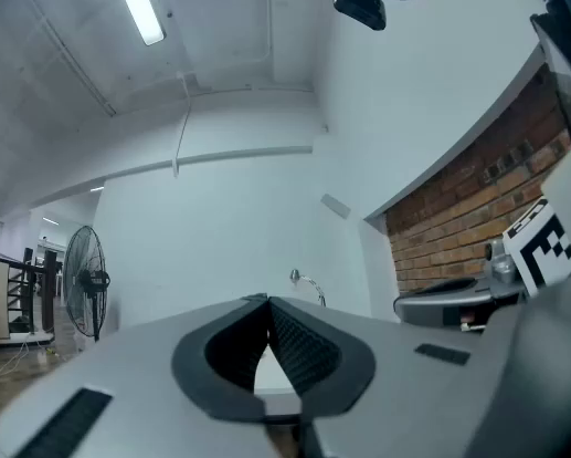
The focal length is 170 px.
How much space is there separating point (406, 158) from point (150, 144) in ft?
6.926

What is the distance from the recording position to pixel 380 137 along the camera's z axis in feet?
2.573

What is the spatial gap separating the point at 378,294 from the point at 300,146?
4.090 ft

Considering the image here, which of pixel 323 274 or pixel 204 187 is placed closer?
pixel 323 274

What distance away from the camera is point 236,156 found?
4.344ft

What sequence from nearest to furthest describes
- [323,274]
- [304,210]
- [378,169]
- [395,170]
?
[395,170] < [378,169] < [323,274] < [304,210]

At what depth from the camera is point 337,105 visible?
114.3cm

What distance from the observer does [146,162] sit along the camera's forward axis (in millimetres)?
1208

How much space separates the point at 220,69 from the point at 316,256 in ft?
7.152

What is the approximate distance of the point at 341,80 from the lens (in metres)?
0.983

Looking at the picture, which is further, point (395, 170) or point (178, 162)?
point (178, 162)

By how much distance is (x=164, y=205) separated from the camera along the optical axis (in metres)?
1.165

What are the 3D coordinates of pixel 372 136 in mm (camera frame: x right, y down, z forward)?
(518, -526, 844)

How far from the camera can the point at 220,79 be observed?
143.0 cm

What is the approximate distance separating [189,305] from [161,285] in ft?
0.870

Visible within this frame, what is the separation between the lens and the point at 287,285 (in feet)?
3.512

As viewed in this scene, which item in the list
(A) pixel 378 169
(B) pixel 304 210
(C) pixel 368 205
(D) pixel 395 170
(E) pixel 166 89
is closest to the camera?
(D) pixel 395 170

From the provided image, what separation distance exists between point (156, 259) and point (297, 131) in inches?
63.36

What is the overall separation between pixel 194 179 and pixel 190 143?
0.401 m

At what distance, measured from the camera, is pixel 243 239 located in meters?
1.135

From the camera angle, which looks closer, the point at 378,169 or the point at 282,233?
the point at 378,169

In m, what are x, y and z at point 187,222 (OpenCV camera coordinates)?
(-0.746, -0.041, 1.139)

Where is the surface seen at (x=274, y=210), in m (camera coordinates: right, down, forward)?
(-0.080, -0.134, 1.209)
